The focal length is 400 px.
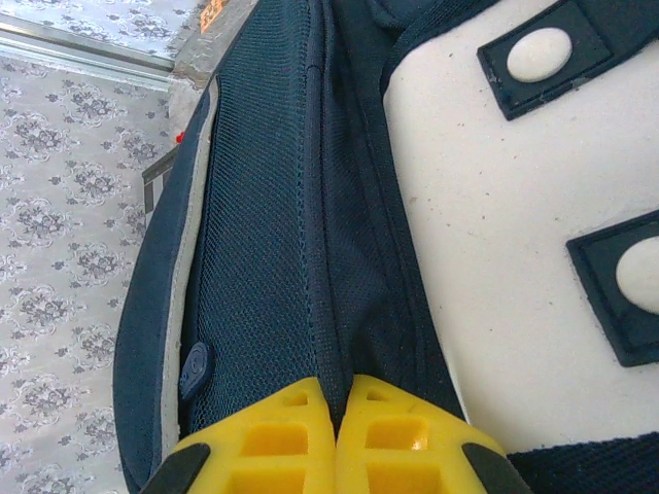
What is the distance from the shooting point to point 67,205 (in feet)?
1.78

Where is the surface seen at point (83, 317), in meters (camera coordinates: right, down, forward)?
(-0.335, 0.095, 0.541)

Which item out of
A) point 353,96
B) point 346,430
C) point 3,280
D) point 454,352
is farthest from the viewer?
point 3,280

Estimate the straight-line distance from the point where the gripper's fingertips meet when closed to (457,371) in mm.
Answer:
32

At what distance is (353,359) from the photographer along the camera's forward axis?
0.10 meters

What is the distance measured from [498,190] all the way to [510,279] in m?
0.02

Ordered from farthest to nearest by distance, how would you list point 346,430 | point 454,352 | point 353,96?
point 353,96, point 454,352, point 346,430

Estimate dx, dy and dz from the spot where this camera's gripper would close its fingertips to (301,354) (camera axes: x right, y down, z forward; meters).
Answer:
(-0.009, -0.008, 0.010)

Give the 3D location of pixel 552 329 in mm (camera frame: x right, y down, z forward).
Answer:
(49, 18, 89)

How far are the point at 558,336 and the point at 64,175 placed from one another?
0.63 m

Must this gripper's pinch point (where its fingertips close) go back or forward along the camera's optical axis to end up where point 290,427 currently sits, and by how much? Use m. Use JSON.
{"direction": "back", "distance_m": 0.023}

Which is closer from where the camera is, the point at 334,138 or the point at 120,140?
the point at 334,138

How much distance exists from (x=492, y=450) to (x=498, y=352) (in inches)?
1.47

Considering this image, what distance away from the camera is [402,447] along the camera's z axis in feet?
0.24

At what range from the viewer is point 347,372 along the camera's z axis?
0.09 metres

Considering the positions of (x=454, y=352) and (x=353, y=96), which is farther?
(x=353, y=96)

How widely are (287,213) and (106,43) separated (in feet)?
2.01

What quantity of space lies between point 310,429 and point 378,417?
1.2cm

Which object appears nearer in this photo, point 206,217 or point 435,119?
point 435,119

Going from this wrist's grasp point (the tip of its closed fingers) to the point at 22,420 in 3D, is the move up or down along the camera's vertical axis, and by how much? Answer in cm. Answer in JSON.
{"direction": "down", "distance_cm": 17.8}

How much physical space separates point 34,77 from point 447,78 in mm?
625

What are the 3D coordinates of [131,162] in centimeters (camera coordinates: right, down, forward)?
(-29.9, -12.8, 59.8)

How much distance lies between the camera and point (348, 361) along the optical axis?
3.58 inches

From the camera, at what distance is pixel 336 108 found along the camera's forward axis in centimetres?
11.9

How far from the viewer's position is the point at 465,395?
0.323ft

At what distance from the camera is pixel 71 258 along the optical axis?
53.8 cm

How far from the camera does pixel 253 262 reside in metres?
0.12
